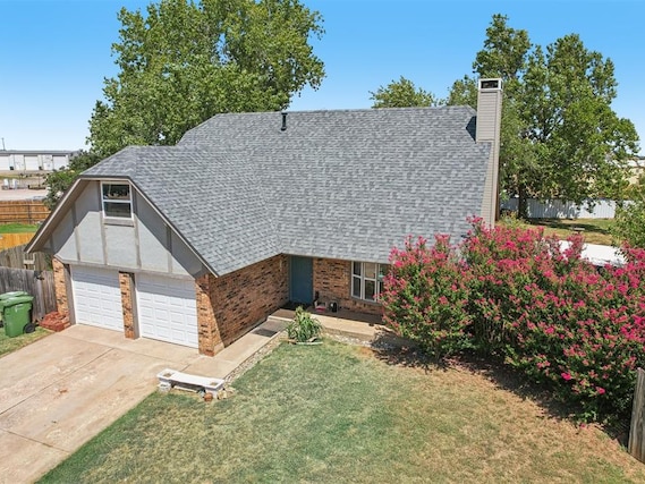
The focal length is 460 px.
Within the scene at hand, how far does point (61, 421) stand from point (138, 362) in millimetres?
2963

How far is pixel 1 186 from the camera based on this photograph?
67.8m

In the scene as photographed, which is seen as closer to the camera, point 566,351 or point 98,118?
point 566,351

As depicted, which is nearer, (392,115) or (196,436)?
(196,436)

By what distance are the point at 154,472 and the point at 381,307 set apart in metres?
9.16

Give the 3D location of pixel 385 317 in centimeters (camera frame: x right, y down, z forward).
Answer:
(181, 217, 1312)

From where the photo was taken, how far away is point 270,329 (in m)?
15.6

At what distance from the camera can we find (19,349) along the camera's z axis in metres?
14.6

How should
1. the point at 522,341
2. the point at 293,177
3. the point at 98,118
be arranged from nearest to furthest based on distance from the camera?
the point at 522,341 < the point at 293,177 < the point at 98,118

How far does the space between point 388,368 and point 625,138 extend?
113 ft

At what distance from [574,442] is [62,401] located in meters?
11.9

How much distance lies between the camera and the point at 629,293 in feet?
33.6

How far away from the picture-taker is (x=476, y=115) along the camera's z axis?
694 inches

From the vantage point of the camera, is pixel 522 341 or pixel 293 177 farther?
pixel 293 177

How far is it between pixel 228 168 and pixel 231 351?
731 centimetres

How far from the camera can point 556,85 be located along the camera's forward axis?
3723 centimetres

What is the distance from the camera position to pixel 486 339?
12.9 meters

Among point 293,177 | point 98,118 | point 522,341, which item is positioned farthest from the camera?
point 98,118

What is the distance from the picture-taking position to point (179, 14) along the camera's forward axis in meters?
36.9

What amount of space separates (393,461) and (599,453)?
4181mm

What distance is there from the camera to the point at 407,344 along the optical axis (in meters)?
14.2

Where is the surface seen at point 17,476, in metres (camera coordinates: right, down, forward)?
(-5.89, 4.54, 8.93)

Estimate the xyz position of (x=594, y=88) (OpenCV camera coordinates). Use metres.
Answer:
(24.39, -13.71, 41.14)
